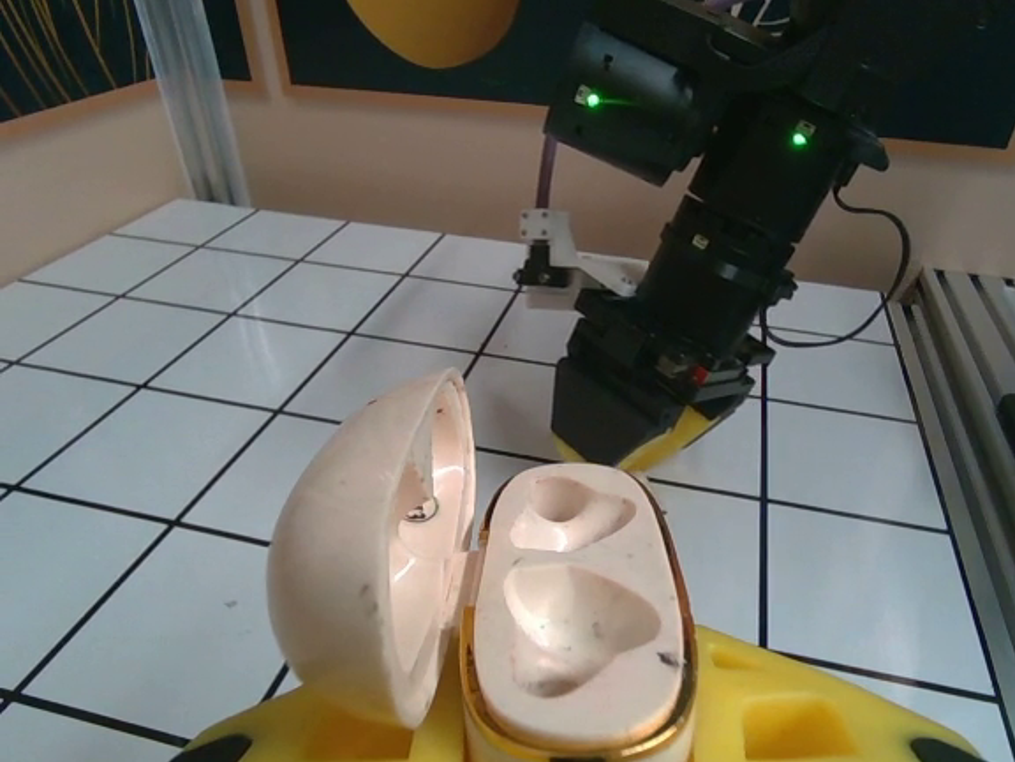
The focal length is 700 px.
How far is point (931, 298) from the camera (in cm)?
60.6
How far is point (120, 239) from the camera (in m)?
0.637
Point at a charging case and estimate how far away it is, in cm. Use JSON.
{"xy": [573, 664], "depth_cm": 6.8}
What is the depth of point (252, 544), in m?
0.351
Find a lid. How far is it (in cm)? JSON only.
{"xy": [370, 547], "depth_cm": 6.1}
